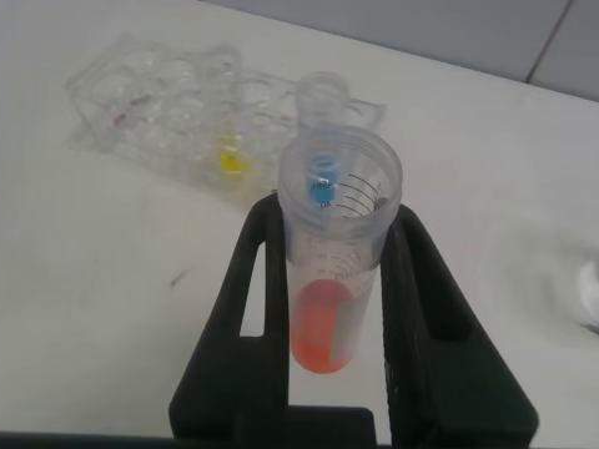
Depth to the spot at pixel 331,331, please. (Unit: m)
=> The range from the camera to the spot at pixel 331,331 is 0.141 m.
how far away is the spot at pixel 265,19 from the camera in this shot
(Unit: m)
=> The photo places the spot at pixel 265,19 at a depth of 0.494 m.
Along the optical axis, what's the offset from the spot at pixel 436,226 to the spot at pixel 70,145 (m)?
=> Behind the spot at pixel 436,226, at a greater camera distance, sits the spot at pixel 70,145, by 0.065 m.
